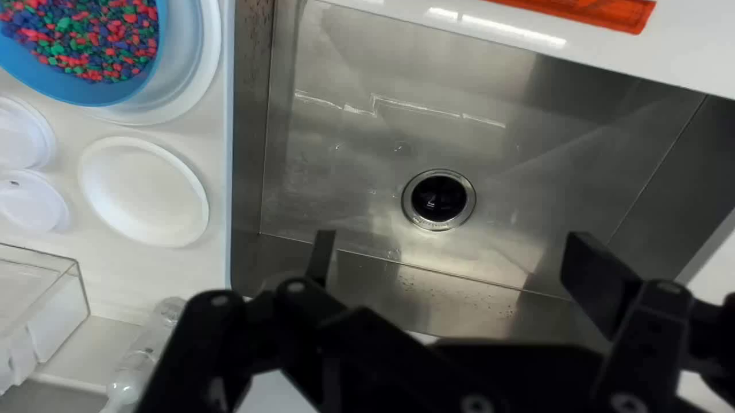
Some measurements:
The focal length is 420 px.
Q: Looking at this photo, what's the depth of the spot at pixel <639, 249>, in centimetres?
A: 59.8 centimetres
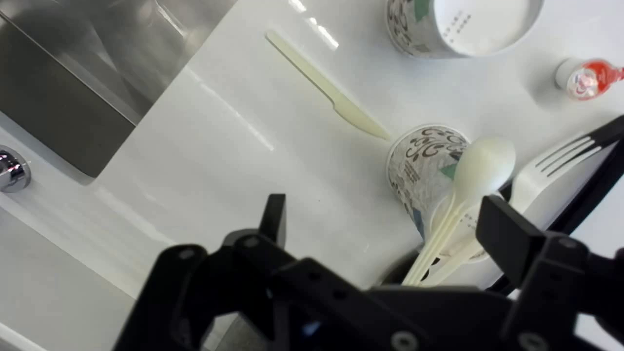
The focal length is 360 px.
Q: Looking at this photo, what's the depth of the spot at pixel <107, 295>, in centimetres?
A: 45.1 centimetres
